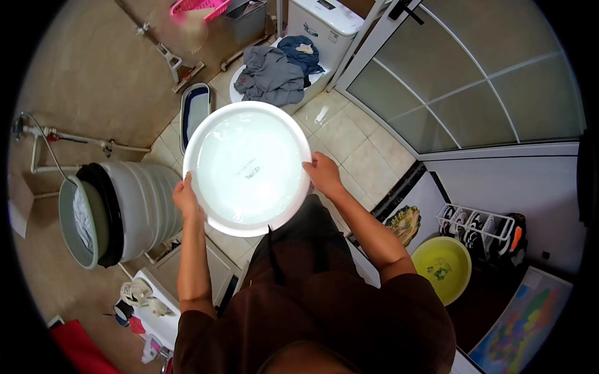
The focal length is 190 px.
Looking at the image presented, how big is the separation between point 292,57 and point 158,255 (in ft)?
5.132

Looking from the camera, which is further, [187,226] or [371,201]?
[371,201]

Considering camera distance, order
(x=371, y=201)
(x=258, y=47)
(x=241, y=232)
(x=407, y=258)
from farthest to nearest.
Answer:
(x=371, y=201), (x=258, y=47), (x=241, y=232), (x=407, y=258)

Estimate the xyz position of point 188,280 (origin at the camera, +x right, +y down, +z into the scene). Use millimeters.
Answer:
(-249, 231, 326)

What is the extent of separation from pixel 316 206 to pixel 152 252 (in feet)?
4.212

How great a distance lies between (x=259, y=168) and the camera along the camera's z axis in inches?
22.69

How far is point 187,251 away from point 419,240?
1.810 m

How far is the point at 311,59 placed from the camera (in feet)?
2.597

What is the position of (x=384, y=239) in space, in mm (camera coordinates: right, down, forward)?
(171, 127, 346)

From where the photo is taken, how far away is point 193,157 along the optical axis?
47.1 cm

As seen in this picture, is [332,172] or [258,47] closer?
[332,172]

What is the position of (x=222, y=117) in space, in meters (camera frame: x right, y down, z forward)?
(-0.211, -0.161, 0.475)

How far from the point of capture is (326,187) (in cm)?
39.9

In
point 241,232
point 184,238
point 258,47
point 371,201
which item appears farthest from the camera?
point 371,201

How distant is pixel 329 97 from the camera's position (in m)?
1.378

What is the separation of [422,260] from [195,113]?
231.1cm

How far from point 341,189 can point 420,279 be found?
252 mm

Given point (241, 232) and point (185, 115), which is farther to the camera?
point (185, 115)

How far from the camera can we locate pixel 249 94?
87.3 centimetres

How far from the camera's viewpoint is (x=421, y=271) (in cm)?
145.3

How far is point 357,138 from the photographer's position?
1.374 meters

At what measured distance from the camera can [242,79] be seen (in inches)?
33.17

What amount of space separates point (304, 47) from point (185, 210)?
849mm
